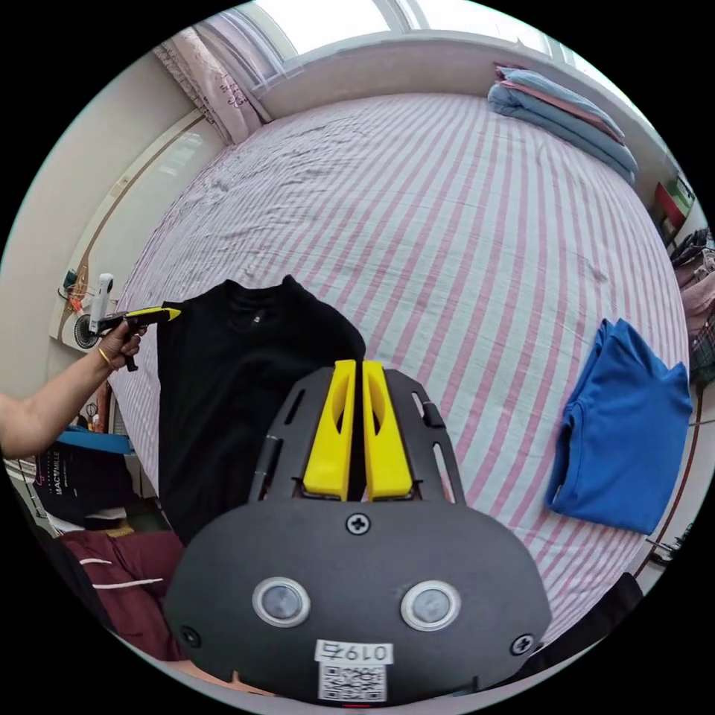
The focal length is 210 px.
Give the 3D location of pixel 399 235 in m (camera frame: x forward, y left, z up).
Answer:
(0.285, -0.065, 0.196)

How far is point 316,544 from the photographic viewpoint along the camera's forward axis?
0.040m

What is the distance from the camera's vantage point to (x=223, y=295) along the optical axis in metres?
0.366

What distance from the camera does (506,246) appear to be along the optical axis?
23.2 cm

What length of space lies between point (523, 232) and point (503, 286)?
122 millimetres

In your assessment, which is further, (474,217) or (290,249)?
(290,249)

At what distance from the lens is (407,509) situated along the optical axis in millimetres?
48

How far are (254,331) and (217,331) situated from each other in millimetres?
111

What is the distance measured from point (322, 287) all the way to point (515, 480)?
36.7 centimetres

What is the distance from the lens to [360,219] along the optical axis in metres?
0.314

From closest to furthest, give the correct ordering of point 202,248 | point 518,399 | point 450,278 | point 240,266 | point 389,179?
1. point 518,399
2. point 450,278
3. point 389,179
4. point 240,266
5. point 202,248

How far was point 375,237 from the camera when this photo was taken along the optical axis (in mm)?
297

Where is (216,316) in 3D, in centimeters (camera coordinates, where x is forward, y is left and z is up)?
(37.0, 29.4, 9.7)

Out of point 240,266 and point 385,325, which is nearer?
point 385,325

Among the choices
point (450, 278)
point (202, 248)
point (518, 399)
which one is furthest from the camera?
point (202, 248)

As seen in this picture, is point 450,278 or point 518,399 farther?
point 450,278

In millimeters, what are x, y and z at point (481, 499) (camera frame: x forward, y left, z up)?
(181, -140, -153)

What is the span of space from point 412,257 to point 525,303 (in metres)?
0.167

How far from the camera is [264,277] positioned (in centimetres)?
35.2

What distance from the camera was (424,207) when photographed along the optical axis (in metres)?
0.284

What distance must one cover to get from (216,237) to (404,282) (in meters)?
0.624

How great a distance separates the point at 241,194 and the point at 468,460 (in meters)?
0.934

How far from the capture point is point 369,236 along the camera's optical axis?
30.0 centimetres
